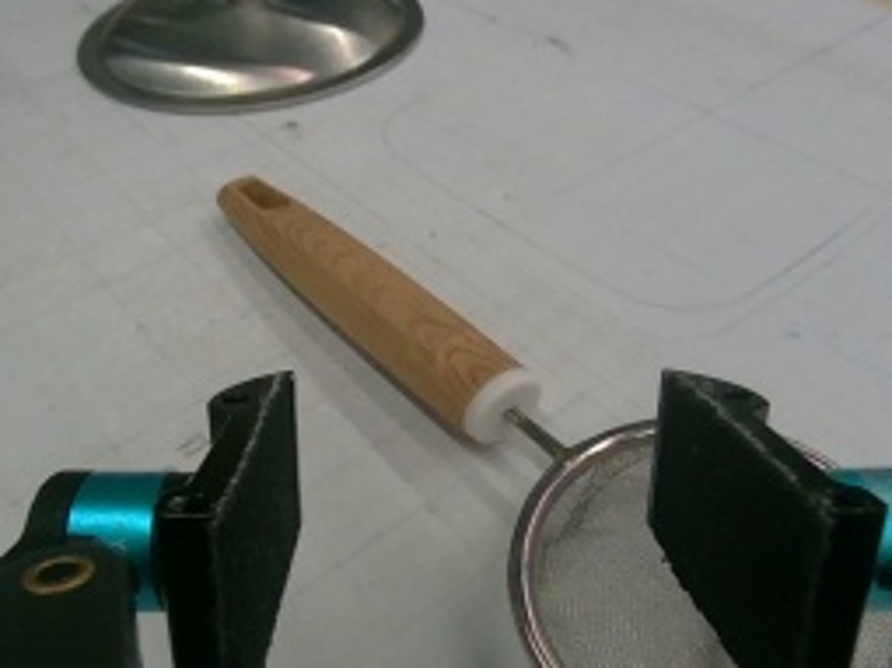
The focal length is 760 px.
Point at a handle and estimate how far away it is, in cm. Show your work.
Position in the image: (432, 351)
Edges: (347, 337), (400, 272)
Size in pixels = sqrt((400 - 347)^2 + (337 - 272)^2) = 84 px
Actual size: about 2.0 cm
Distance = focal length * actual size / size in pixels = 760 * 2.0 / 84 = 18.1 cm
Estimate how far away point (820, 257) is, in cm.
21.4
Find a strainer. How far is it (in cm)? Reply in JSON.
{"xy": [627, 655], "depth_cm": 14.0}
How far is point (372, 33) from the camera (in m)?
0.31
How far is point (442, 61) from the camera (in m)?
0.31
